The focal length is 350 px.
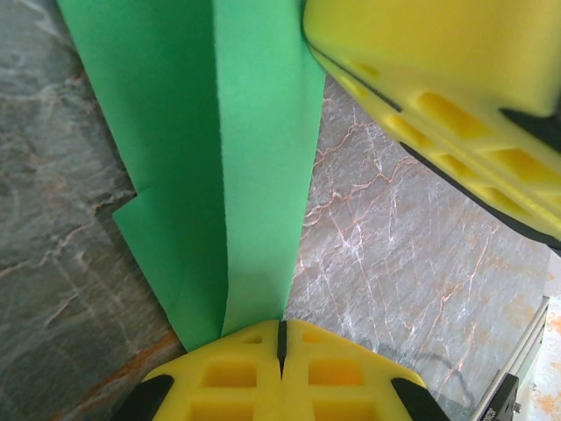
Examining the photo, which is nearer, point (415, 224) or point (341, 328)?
point (341, 328)

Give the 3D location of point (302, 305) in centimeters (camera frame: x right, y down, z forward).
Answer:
(0.8, 2.8, 10.2)

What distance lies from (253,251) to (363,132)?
0.182 ft

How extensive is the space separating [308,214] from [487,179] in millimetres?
47

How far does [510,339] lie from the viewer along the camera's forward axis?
1.161ft

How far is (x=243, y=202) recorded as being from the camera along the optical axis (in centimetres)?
7.4

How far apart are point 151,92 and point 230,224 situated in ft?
0.100

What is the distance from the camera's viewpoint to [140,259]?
64 mm

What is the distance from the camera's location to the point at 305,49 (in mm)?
64

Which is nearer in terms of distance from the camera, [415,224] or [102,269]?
[102,269]

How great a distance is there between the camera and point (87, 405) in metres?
0.063

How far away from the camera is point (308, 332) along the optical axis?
0.082m

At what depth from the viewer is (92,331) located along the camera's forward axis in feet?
0.202

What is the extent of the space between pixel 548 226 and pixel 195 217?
0.066 metres

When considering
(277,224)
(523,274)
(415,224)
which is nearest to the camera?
(277,224)

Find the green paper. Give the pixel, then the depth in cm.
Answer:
[237, 158], 7.0 cm

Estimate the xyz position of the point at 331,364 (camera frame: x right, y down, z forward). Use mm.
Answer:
(11, 31, 70)

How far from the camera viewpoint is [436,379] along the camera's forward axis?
20.7cm
